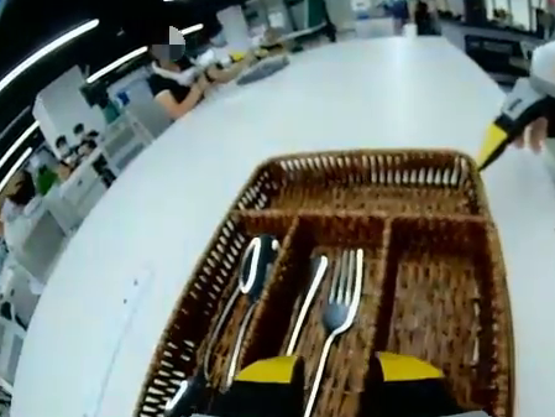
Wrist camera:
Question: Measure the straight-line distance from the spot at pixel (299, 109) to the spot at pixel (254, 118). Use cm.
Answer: roughly 13 cm

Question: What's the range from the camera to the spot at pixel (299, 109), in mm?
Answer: roughly 570 mm

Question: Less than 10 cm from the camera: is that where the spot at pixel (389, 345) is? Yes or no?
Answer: no

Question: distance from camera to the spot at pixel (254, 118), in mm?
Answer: roughly 633 mm

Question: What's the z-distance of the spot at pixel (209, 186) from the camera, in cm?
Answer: roughly 45 cm

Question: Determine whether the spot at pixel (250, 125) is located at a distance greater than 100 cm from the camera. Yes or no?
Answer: no

